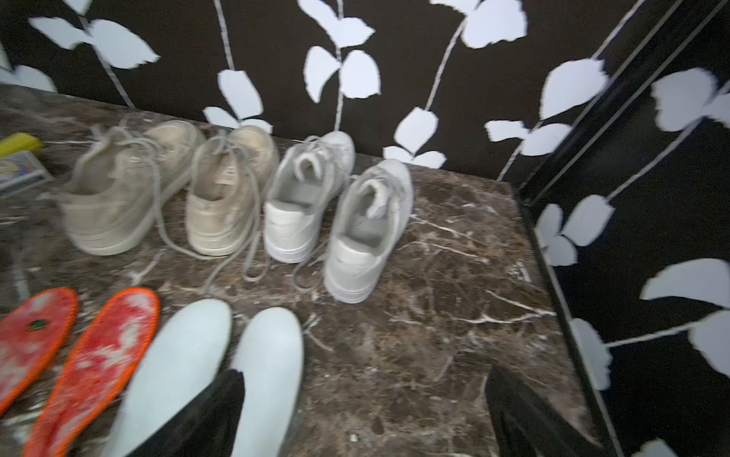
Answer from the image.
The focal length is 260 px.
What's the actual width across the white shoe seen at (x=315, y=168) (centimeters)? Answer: The white shoe seen at (x=315, y=168): about 8.3 cm.
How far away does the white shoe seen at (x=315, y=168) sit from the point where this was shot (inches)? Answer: That's 13.9 in.
